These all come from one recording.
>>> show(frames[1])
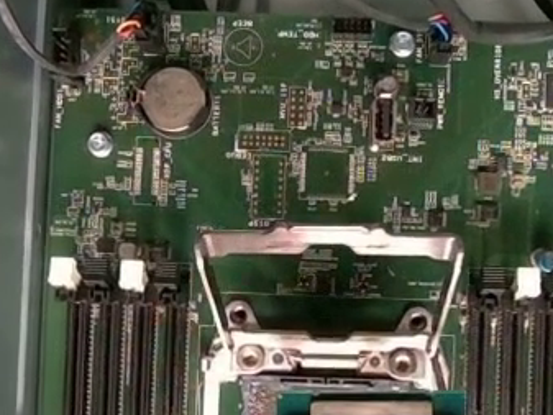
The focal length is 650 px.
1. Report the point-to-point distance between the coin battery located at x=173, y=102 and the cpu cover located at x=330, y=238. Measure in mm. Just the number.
64
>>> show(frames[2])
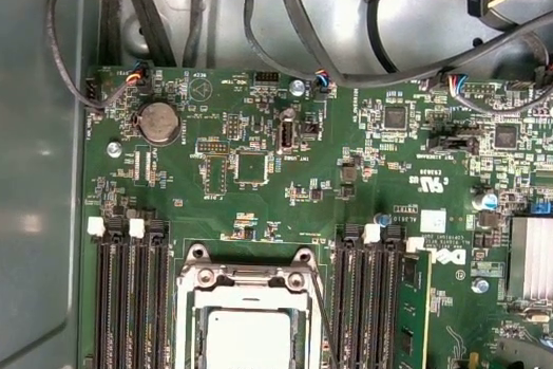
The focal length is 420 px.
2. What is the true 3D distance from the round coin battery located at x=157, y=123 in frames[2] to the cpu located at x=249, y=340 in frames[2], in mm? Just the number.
119
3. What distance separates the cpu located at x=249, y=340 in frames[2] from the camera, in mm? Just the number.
212
